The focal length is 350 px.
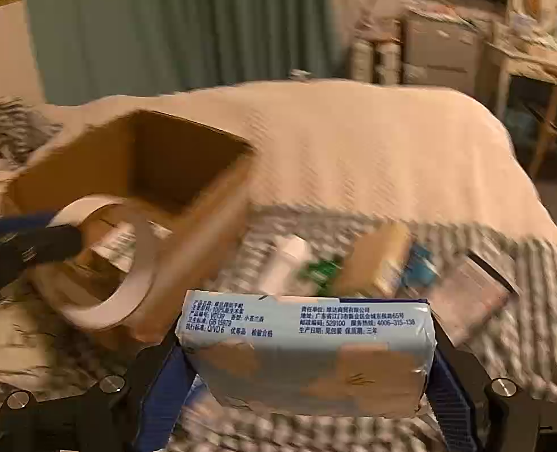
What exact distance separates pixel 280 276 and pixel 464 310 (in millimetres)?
210

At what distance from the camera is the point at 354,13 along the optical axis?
2.004 m

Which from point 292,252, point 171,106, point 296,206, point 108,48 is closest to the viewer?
point 292,252

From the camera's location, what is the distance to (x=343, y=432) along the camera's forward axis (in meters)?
0.272

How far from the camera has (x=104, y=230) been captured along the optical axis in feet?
1.175

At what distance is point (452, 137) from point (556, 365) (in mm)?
503

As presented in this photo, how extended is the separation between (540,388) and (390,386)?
0.281 m

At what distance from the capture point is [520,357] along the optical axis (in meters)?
0.290

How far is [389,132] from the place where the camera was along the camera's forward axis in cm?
62.9

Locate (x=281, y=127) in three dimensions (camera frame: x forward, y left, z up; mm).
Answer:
(643, -4, 184)

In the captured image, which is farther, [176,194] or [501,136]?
[501,136]

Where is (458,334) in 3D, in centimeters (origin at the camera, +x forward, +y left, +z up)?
(29.5, -17.1, -10.6)

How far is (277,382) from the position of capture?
0.310ft

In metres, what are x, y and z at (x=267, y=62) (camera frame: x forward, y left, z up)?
(2.384, 0.096, 1.198)

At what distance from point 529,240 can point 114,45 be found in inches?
71.02

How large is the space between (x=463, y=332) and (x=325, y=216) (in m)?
0.259

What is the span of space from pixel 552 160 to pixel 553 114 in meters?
0.740

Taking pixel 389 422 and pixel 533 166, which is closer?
pixel 389 422

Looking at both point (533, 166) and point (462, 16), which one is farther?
point (462, 16)

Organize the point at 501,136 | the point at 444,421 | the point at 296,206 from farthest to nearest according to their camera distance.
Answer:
the point at 501,136 > the point at 296,206 > the point at 444,421

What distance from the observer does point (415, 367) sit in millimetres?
81

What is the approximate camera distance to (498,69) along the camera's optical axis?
1.686 m

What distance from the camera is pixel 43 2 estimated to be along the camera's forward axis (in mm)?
911
